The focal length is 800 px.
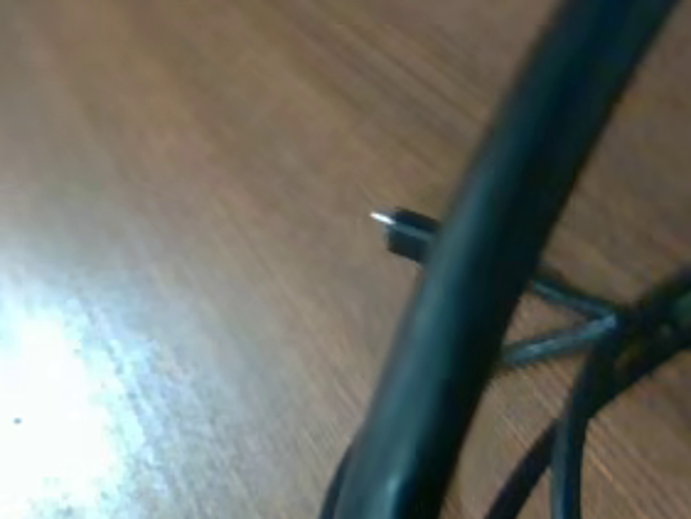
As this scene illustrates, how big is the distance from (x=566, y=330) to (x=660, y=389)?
0.091 feet

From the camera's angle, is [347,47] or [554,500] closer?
[554,500]

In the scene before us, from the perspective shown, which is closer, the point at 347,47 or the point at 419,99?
the point at 419,99

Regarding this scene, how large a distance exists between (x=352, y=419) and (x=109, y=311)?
0.396ft

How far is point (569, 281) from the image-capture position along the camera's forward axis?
0.248 metres

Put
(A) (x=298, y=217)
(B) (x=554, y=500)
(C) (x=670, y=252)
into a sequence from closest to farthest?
1. (B) (x=554, y=500)
2. (C) (x=670, y=252)
3. (A) (x=298, y=217)

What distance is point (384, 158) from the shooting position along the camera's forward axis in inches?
11.58

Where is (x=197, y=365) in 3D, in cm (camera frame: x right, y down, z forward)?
(-5.4, 3.9, 28.7)

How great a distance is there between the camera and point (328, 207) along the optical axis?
0.295 metres

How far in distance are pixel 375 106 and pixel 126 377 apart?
0.138 m

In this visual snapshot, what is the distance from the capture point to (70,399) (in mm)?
304

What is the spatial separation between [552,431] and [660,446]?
25 millimetres

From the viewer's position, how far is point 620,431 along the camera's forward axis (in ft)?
0.734

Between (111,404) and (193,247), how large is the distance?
2.74 inches

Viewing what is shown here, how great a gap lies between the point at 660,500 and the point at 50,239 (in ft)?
0.860

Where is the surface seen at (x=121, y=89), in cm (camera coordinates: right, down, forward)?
(-10.8, -8.2, 37.6)

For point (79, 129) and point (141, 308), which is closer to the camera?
point (141, 308)

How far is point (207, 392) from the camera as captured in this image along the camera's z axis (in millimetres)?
280

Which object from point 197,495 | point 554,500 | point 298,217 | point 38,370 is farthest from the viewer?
point 38,370

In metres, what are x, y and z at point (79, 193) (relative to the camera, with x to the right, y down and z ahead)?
(-0.123, -0.031, 0.357)

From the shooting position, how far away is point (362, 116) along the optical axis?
0.307 m

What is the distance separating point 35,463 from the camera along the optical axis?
297 millimetres

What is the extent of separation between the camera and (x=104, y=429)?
11.45 inches
